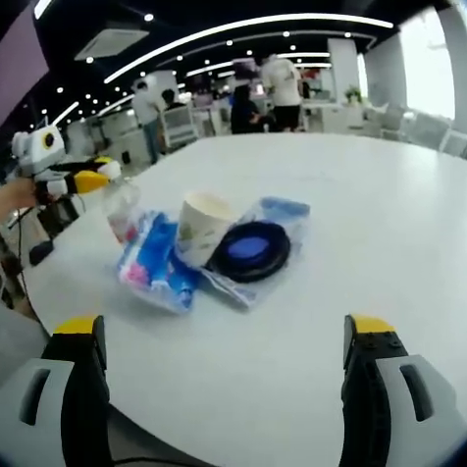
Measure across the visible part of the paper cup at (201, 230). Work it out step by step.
Actual span ~ 5.7 cm
Edges: (180, 216), (219, 242)
Apparent span = sqrt((219 - 180)**2 + (242 - 216)**2) = 47 px
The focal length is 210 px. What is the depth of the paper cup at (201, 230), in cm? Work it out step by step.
Distance from the camera = focal length * actual span / apparent span = 210 * 5.7 / 47 = 25.5 cm
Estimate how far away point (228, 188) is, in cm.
51.2
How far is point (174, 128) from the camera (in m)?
2.81
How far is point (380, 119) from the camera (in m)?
1.92
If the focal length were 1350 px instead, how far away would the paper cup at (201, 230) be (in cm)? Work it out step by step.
Distance from the camera = focal length * actual span / apparent span = 1350 * 5.7 / 47 = 163.7 cm
